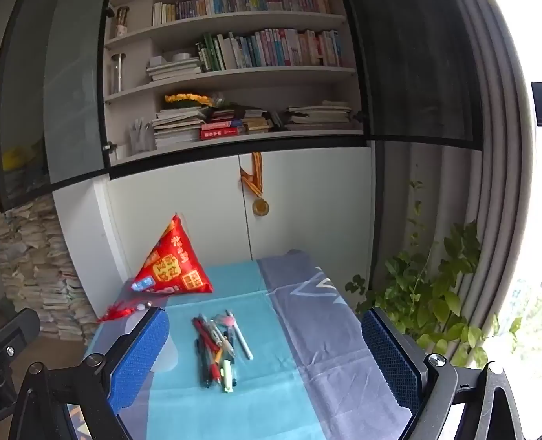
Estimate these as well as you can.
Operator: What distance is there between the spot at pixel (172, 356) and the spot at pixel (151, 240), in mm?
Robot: 613
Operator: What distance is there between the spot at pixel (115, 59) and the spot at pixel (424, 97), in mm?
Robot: 1128
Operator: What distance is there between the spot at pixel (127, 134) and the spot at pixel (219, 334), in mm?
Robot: 838
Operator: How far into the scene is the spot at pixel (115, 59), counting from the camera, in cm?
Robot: 67
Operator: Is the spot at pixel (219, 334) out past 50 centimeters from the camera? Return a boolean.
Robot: false
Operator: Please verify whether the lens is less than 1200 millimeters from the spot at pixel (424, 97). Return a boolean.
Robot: true
